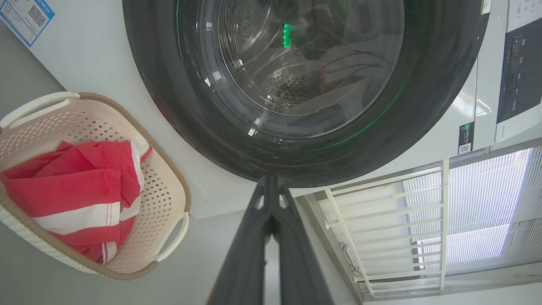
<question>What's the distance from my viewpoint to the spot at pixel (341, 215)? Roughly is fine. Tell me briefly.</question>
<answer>Roughly 191 centimetres.</answer>
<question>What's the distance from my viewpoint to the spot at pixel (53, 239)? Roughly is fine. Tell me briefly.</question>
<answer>Roughly 26 centimetres.</answer>
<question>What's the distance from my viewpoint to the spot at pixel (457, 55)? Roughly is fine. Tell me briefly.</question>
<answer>Roughly 26 centimetres.</answer>
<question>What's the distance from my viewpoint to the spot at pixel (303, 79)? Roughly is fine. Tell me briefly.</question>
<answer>Roughly 38 centimetres.</answer>
